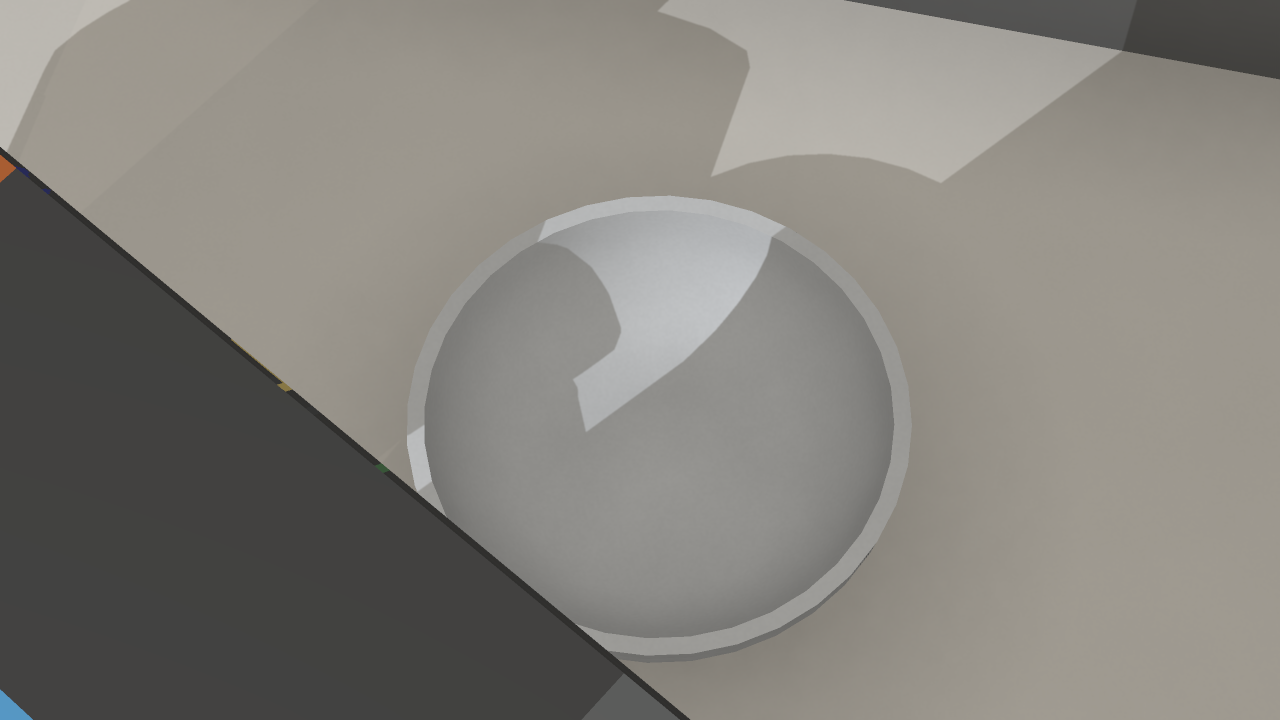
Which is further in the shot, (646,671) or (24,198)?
(646,671)

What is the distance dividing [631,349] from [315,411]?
0.236 meters

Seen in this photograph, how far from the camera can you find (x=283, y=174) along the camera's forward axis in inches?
19.15

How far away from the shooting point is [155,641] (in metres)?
0.219

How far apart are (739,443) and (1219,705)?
0.096 meters

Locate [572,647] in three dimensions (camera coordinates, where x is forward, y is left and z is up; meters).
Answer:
(0.219, 0.006, -0.025)

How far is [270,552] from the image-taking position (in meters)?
0.223

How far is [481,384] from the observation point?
0.452 m

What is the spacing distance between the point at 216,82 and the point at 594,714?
0.303m

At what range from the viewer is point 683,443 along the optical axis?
0.456 meters

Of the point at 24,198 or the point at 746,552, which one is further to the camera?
the point at 746,552

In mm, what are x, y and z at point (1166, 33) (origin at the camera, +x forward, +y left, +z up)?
(487, -102, 63)

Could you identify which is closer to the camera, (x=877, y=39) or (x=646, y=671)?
(x=646, y=671)

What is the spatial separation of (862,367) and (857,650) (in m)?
0.050

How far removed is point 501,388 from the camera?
455mm

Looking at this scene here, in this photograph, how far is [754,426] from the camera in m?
0.457

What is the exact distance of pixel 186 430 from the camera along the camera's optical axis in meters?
0.228
